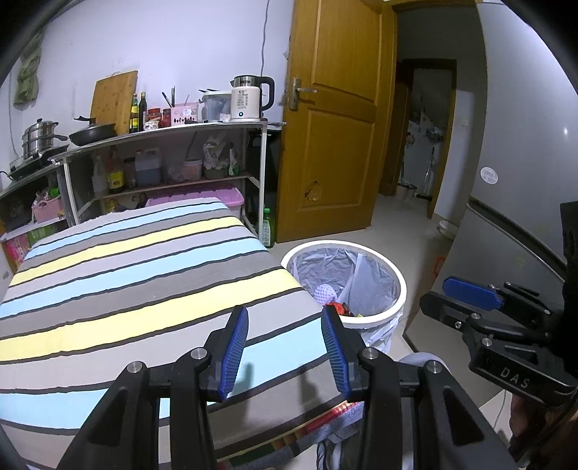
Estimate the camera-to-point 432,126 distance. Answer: 101.2 inches
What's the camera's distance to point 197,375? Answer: 2.6 inches
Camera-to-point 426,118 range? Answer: 96.5 inches
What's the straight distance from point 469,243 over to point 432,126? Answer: 133.4 inches
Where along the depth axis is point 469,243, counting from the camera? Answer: 19.9 inches
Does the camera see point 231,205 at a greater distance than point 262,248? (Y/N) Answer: Y
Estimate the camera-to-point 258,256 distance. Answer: 13.8 inches
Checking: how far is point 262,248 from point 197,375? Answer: 12.4 inches
